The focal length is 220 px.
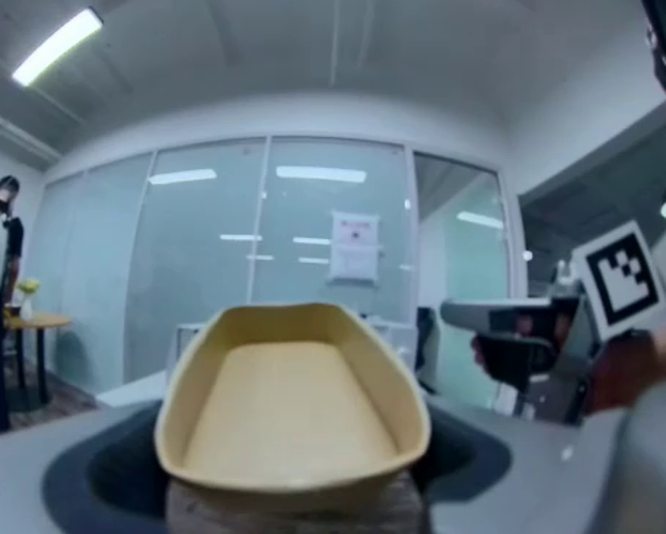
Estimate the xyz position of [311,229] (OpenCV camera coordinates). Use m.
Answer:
(-0.143, -0.251, 1.475)

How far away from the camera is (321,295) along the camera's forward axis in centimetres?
140.1

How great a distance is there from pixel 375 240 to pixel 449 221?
1.192m

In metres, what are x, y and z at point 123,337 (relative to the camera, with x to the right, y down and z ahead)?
(-1.618, 0.524, 1.176)

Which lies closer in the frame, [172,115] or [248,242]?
[248,242]

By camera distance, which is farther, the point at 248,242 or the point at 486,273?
the point at 486,273

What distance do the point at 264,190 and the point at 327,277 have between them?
769 mm

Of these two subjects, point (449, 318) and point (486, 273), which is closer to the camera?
point (449, 318)

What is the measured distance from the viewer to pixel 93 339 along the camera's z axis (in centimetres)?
113.1

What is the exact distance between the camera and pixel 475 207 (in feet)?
6.298

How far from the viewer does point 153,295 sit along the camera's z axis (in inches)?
49.99

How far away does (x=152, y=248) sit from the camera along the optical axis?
1.332 meters

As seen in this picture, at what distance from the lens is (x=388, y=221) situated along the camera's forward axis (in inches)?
61.15

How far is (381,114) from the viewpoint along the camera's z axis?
1.754m

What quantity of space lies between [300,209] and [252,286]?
2.041ft

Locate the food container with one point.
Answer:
(296, 406)

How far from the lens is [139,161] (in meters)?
1.461

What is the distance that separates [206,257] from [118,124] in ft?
6.882
